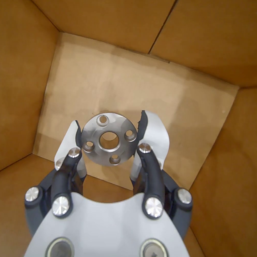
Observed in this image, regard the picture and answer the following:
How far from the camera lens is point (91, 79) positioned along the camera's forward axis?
7.24 inches

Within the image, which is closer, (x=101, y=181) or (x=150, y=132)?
(x=150, y=132)

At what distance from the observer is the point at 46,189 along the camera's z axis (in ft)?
0.222

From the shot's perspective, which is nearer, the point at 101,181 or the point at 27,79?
the point at 27,79

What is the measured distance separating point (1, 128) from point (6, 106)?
0.028 meters

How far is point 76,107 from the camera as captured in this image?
0.192m

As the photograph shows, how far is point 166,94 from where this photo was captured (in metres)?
0.189

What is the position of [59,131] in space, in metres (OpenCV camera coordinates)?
(-0.123, 0.005, 0.199)

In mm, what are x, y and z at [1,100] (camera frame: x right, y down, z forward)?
(-145, -32, 114)

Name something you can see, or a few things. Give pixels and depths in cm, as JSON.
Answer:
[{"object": "bare box floor", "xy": [132, 89], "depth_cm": 18.7}, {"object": "round metal flange", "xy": [92, 134], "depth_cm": 10.8}]

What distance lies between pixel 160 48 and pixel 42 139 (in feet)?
0.778

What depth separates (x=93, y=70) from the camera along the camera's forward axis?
0.596 ft

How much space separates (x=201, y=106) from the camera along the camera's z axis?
0.195 m

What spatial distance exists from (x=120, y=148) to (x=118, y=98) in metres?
0.102

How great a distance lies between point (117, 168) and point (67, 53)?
20.8cm

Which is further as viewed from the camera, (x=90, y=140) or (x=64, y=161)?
(x=90, y=140)

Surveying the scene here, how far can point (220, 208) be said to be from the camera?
0.161 m

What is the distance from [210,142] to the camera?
208 mm
